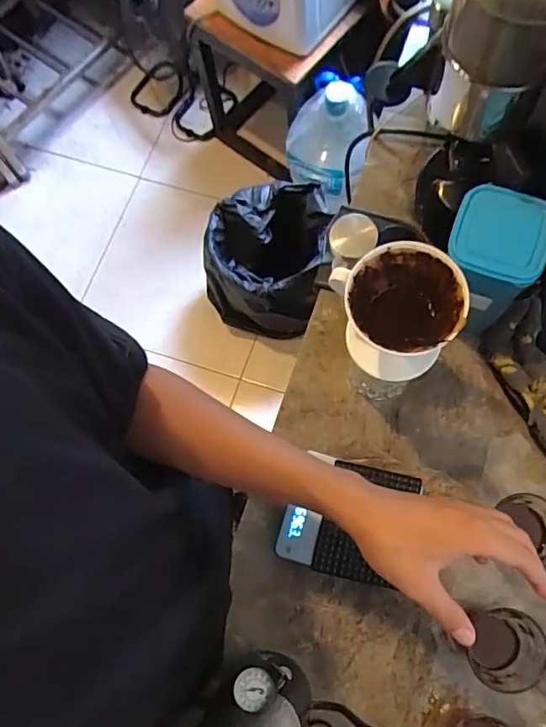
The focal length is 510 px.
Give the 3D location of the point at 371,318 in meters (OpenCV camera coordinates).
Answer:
(0.102, -0.043, 0.522)

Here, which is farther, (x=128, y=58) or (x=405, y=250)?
(x=128, y=58)

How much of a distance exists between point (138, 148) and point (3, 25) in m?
0.561

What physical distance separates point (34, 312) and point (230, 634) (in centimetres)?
42.7

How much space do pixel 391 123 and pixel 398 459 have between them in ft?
1.544

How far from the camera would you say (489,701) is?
499 millimetres

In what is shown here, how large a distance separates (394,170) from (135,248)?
1272 millimetres

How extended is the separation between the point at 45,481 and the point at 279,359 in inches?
56.40

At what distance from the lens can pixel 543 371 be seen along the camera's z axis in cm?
58.9

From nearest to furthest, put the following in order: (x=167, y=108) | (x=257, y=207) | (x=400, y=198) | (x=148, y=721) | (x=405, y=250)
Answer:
(x=148, y=721)
(x=405, y=250)
(x=400, y=198)
(x=257, y=207)
(x=167, y=108)

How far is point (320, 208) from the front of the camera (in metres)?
1.425

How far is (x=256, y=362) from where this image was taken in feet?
5.570

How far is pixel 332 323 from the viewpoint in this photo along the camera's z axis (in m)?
0.684

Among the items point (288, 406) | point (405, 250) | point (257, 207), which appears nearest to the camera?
point (405, 250)

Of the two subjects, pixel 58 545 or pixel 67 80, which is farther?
pixel 67 80

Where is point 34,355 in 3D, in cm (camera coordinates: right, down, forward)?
(-12.5, -0.2, 28.2)

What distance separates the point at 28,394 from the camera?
26.6 centimetres

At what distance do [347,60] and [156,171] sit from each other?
2.372 ft

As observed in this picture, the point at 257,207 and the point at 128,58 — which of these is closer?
the point at 257,207

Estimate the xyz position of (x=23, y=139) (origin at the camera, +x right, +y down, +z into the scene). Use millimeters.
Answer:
(-832, -733, 1917)

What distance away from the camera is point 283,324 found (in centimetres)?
154.1

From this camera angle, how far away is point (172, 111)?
1.951 m

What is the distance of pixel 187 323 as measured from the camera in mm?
1755
